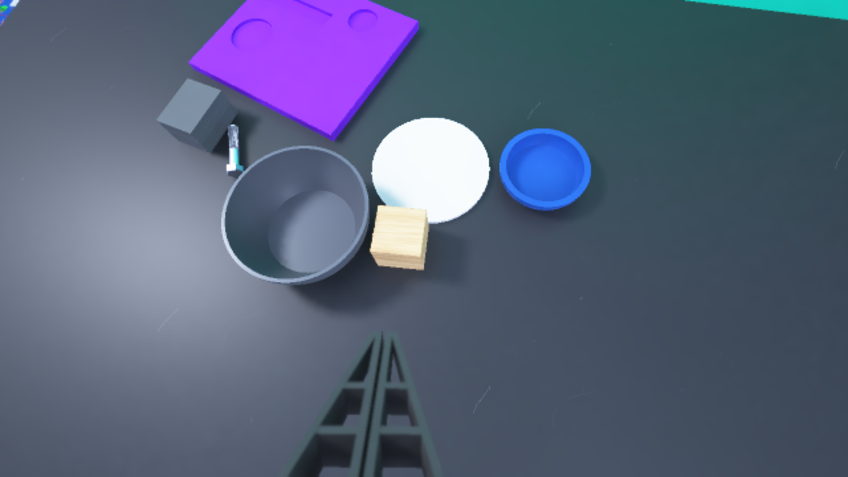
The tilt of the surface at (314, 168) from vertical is 23 degrees.
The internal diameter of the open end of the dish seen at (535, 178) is 2.3 inches.
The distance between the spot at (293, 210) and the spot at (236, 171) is 2.3 inches.
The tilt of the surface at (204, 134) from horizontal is 90 degrees.
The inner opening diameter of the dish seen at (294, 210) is 3.9 inches.
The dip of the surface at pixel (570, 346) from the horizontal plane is 0 degrees.
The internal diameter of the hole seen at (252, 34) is 1.6 inches.
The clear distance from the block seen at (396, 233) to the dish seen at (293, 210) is 0.2 inches.
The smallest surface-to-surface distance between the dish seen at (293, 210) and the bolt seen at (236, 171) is 1.4 inches.
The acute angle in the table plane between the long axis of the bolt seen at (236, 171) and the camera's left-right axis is 79 degrees.
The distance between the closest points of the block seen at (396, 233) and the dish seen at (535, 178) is 2.6 inches.
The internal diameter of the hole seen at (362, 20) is 1.1 inches.
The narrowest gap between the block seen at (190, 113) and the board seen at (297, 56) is 0.7 inches.
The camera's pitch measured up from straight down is 20 degrees.
